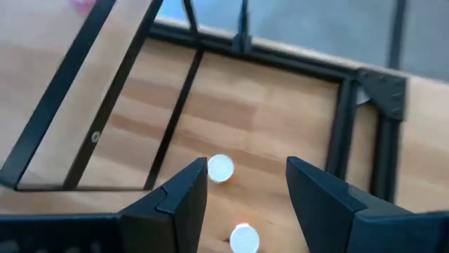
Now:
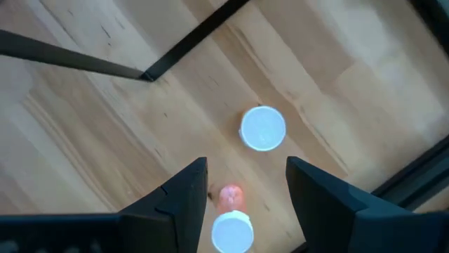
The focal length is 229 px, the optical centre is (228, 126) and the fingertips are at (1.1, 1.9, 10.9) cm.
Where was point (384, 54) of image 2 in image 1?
[266, 93]
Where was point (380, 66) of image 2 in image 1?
[269, 99]
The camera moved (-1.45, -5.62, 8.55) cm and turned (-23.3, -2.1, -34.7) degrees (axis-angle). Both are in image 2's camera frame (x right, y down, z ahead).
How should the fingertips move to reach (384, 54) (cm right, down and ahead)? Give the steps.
In image 1: (266, 93)
Lens distortion: small
Without the rotation = (266, 93) rotated by (23.3, 2.1, 34.7) degrees = (324, 28)
Shift in x = 324 − 384 = -60 px
Pixels from centre = 324 − 228 = 96 px
Depth = (focal length × move right − pixels from centre × move ahead) ÷ shift = (229 × (-1.45) − 96 × 8.55) ÷ (-60) = (-332.05 − 820.8) ÷ (-60) = -1152.85 ÷ (-60) = 19.2 cm
Right of the camera ≈ 13.2 cm
Down from the camera ≈ -6.2 cm
Offset = (right, down, depth) − fingertips = (13.2, -6.2, 19.2) − (1.1, 1.9, 10.9) = (12.1, -8.1, 8.3) cm
Is that point where the fingertips would close? no
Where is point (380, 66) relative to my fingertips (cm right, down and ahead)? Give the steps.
In image 1: (269, 99)
Lens distortion: small
Without the rotation = (269, 99) rotated by (23.3, 2.1, 34.7) degrees = (321, 36)
Shift in x = 321 − 380 = -59 px
Pixels from centre = 321 − 228 = 93 px
Depth = (focal length × move right − pixels from centre × move ahead) ÷ shift = (229 × (-1.45) − 93 × 8.55) ÷ (-59) = (-332.05 − 795.15) ÷ (-59) = -1127.2 ÷ (-59) = 19.1 cm
Right of the camera ≈ 12.8 cm
Down from the camera ≈ -5.1 cm
Offset = (right, down, depth) − fingertips = (12.8, -5.1, 19.1) − (1.1, 1.9, 10.9) = (11.7, -7.0, 8.2) cm
Is that point where the fingertips would close? no
